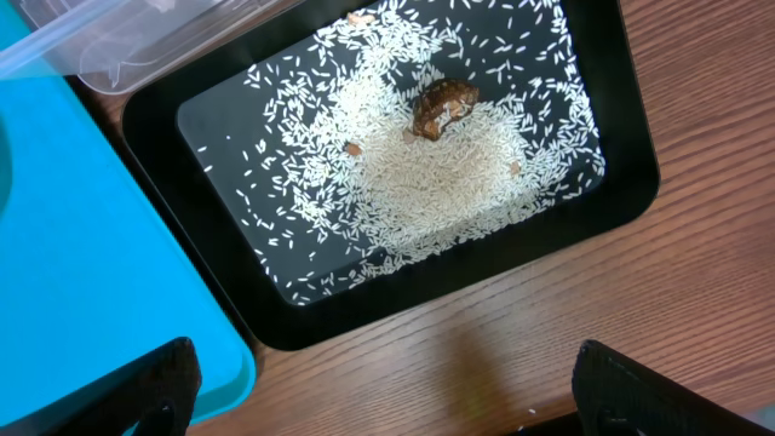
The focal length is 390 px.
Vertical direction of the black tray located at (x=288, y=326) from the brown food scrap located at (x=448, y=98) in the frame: down
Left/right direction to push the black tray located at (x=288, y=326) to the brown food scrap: right.
